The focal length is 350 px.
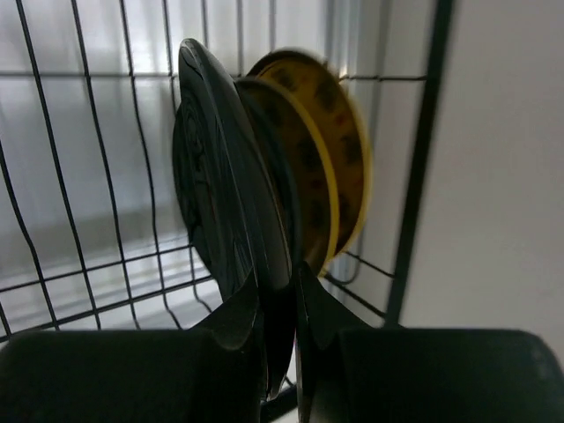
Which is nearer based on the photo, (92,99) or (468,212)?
(92,99)

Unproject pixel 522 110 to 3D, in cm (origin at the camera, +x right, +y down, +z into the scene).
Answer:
(17.2, -7.8, 25.3)

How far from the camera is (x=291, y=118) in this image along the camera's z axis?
0.201 metres

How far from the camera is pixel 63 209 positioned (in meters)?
0.243

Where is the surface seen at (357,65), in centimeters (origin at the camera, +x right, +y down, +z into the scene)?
(6.8, -14.8, 33.9)

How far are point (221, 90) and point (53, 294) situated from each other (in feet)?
0.765

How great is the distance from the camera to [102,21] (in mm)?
218

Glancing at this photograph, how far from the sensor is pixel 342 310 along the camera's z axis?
0.298ft

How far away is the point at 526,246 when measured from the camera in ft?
0.893

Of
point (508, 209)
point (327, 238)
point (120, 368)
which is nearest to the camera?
point (120, 368)

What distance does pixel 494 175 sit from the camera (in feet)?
0.924

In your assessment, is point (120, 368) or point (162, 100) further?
point (162, 100)

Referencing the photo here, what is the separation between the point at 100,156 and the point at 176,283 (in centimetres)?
12.6

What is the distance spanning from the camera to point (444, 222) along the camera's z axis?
332mm

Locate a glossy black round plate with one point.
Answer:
[220, 194]

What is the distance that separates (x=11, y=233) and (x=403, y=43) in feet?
1.168

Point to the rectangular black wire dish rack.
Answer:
[421,176]

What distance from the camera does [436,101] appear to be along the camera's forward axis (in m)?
0.191

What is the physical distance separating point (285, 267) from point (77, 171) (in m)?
0.203
